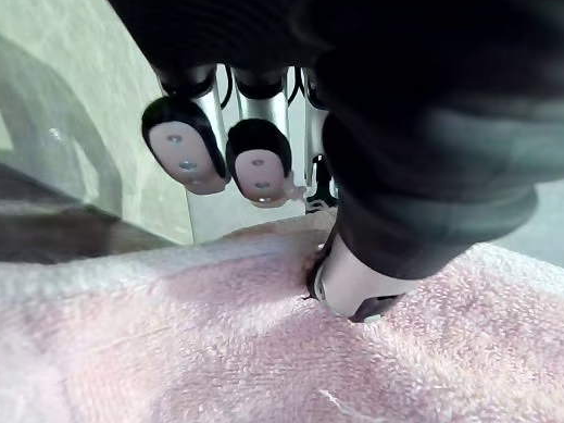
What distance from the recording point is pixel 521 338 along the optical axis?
0.299 ft

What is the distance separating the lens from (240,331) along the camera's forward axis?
0.330 feet

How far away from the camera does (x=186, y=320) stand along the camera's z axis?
98 millimetres

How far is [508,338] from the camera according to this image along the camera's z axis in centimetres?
9.2

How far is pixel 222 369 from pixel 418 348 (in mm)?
58

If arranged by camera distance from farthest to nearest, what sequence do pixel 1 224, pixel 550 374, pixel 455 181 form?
pixel 1 224 → pixel 550 374 → pixel 455 181

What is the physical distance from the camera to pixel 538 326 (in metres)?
0.091

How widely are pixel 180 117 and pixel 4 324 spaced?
0.227 ft

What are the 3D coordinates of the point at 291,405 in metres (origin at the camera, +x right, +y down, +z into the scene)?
(0.003, 0.056, 0.097)

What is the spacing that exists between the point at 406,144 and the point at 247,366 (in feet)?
0.262

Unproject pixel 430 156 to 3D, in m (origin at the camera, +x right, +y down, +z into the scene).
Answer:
(0.024, -0.009, 0.052)

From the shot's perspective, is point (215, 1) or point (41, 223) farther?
point (41, 223)

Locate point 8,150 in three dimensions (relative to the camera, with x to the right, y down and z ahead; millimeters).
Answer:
(-89, -20, 117)

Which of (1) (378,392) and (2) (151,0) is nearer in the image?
(2) (151,0)

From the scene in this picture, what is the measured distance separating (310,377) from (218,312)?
33 mm

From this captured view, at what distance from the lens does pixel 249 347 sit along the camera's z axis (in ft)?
0.330

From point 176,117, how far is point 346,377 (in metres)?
0.091

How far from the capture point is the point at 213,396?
0.099 metres

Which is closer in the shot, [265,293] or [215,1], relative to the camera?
[215,1]

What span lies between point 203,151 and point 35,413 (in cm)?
8.7

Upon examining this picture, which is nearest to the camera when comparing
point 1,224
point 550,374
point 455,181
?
point 455,181

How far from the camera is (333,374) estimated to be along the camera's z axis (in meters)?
0.097

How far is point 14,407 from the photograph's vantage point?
9.1 centimetres
